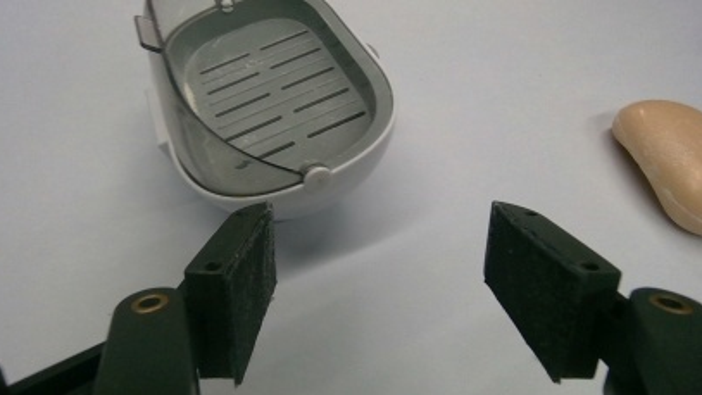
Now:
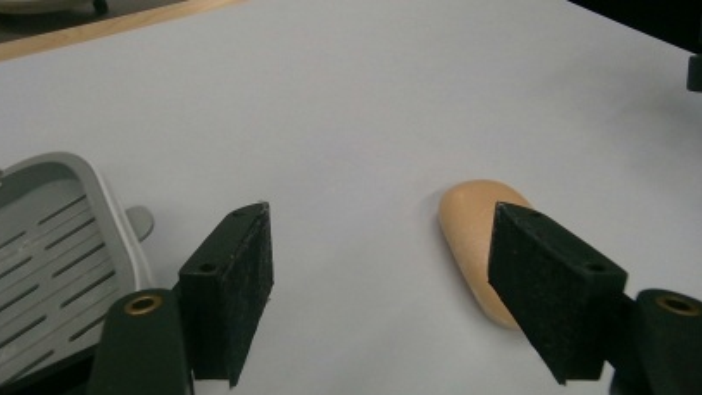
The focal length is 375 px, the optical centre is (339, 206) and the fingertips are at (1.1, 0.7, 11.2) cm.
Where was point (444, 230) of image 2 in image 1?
[622, 139]
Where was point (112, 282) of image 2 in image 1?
[346, 96]
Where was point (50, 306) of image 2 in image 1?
[285, 109]
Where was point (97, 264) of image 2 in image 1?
[327, 82]
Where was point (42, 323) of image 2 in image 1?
[278, 121]
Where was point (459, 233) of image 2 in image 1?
[649, 139]
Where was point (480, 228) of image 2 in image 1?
[674, 134]
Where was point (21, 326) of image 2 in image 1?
[260, 121]
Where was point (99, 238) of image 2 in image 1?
[326, 63]
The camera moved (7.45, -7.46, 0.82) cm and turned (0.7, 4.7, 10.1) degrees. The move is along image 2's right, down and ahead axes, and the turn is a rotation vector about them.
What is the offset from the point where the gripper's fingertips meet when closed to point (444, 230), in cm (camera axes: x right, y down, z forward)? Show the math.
In image 1: (622, 139)
Lens distortion: small
With the camera's turn undone = (622, 139) rotated by (-0.7, -4.7, -10.1) degrees = (561, 104)
Parallax in y = 104 - 230 = -126 px
Pixels from centre = 104 - 206 = -102 px
Depth = (focal length * move down - pixels from centre * move ahead) / parallax = (375 * (-7.46) - (-102) * 0.82) / (-126) = (-2797.5 - (-83.64)) / (-126) = -2713.86 / (-126) = 21.5 cm
Right of the camera = (x - centre x) * depth / focal length = (444 - 339) * 21.5 / 375 = 6.0 cm
Down from the camera = (y - centre y) * depth / focal length = (230 - 206) * 21.5 / 375 = 1.4 cm
From the fingertips = (right, down, depth) - fingertips = (6.0, 1.4, 21.5) - (1.1, 0.7, 11.2) = (4.9, 0.7, 10.3) cm
Between the fingers? no
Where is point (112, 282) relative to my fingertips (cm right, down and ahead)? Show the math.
In image 1: (346, 96)
Lens distortion: small
With the camera's turn undone = (346, 96) rotated by (-0.7, -4.7, -10.1) degrees = (296, 104)
Parallax in x = 296 - 112 = 184 px
Pixels from centre = 296 - 339 = -43 px
Depth = (focal length * move right - pixels from centre * move ahead) / parallax = (375 * 7.45 - (-43) * 0.82) / 184 = (2793.75 - (-35.26)) / 184 = 2829.01 / 184 = 15.4 cm
Right of the camera = (x - centre x) * depth / focal length = (112 - 339) * 15.4 / 375 = -9.3 cm
Down from the camera = (y - centre y) * depth / focal length = (282 - 206) * 15.4 / 375 = 3.1 cm
From the fingertips = (right, down, depth) - fingertips = (-9.3, 3.1, 15.4) - (1.1, 0.7, 11.2) = (-10.4, 2.4, 4.2) cm
Between the fingers? no
